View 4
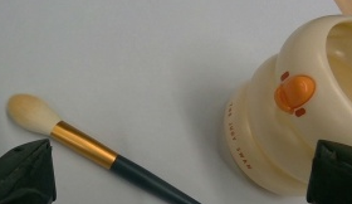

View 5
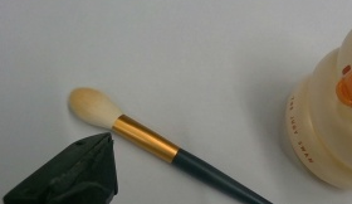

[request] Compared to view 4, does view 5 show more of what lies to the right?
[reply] No.
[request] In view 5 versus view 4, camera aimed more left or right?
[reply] Left.
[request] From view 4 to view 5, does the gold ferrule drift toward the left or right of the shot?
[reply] Right.
